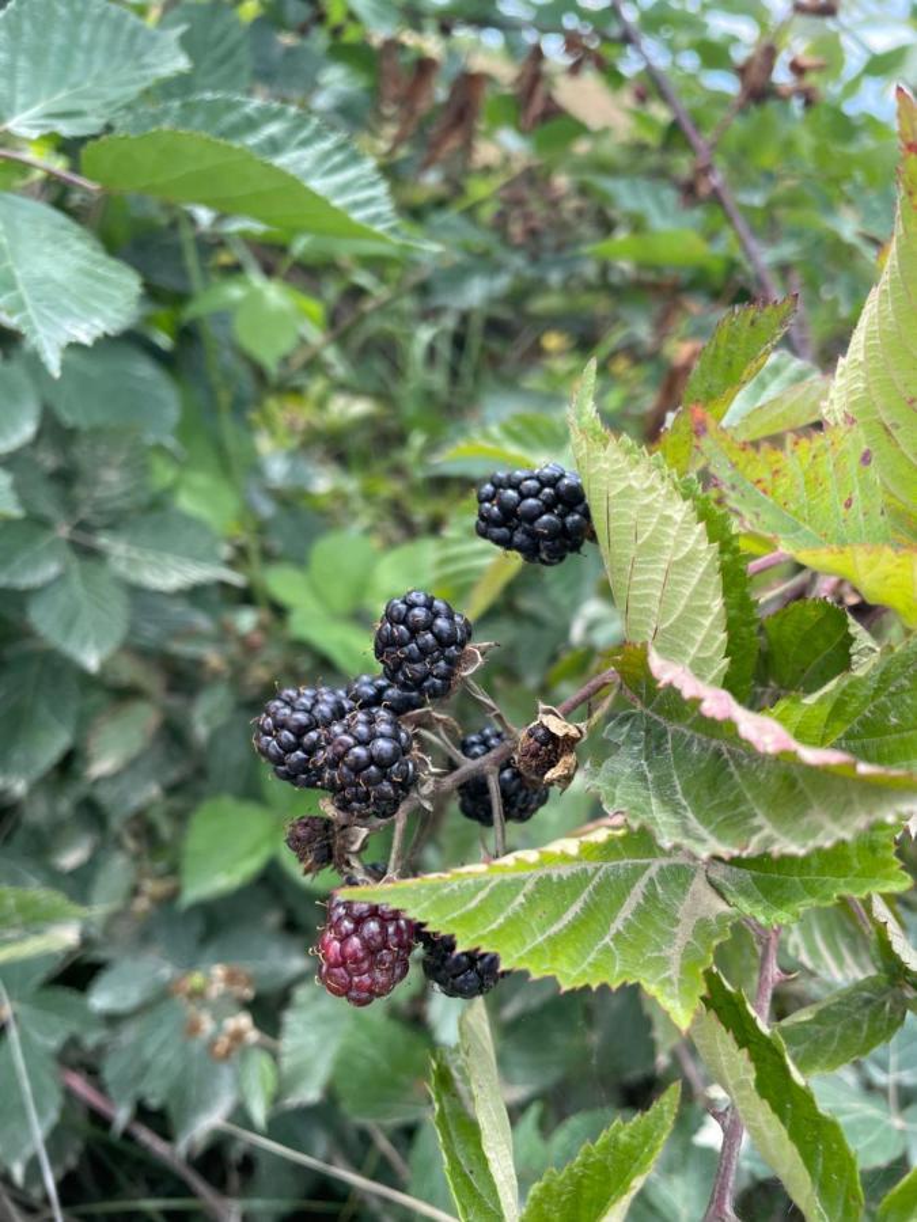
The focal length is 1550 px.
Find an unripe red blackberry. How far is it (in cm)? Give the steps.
Position in the image: (363, 949)
Opposite edges: (351, 1004), (375, 904)
Apparent span = √((375 − 351)² + (1004 − 904)²) = 103 px
Real span ≈ 1.4 cm
Distance = focal length × real span / apparent span = 1550 × 1.4 / 103 = 21.1 cm
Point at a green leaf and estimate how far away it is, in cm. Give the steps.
Position in the image: (246, 164)
Opposite edges: (97, 140), (387, 194)
Apparent span = √((387 − 97)² + (194 − 140)²) = 295 px
Real span ≈ 5.5 cm
Distance = focal length × real span / apparent span = 1550 × 5.5 / 295 = 28.9 cm
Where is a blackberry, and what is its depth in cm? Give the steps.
Position in the image: (534, 512)
Opposite edges: (478, 503), (591, 523)
Apparent span = √((591 − 478)² + (523 − 503)²) = 115 px
Real span ≈ 1.8 cm
Distance = focal length × real span / apparent span = 1550 × 1.8 / 115 = 24.3 cm
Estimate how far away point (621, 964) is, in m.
0.198
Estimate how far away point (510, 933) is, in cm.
19.5
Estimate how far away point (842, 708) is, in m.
0.201
